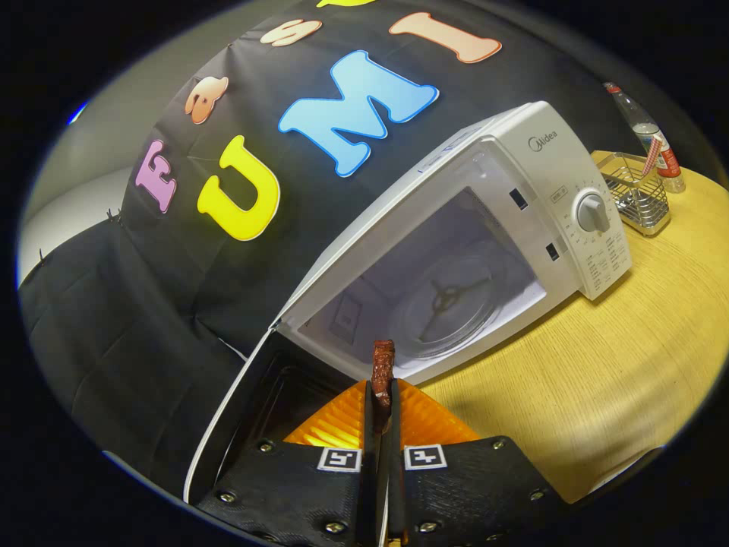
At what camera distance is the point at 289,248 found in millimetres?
690

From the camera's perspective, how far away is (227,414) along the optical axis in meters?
0.16

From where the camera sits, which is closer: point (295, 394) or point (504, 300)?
point (295, 394)

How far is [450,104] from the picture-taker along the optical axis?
413mm

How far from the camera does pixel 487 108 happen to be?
39.0 cm

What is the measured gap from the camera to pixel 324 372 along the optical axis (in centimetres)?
27.8

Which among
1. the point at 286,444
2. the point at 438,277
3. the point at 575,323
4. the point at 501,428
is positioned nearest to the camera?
the point at 286,444

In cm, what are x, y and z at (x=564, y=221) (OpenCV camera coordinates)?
(17.0, -5.4, 15.8)

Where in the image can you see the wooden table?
[618,365]

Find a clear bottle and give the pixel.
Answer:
(648, 137)

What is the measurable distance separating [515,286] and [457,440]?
27.5cm

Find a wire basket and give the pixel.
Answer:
(637, 194)

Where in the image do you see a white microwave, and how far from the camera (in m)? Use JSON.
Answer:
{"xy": [534, 175], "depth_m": 0.144}

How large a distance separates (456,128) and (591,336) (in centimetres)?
53.4

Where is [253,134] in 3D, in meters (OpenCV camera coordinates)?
(-0.328, -0.461, 0.555)

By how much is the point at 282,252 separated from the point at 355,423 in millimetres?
671

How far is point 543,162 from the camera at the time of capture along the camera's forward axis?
0.447ft

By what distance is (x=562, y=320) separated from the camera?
0.23 metres

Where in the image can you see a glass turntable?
(447, 304)

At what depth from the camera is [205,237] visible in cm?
72.5

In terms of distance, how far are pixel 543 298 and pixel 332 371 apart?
275mm

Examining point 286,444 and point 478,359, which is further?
point 478,359
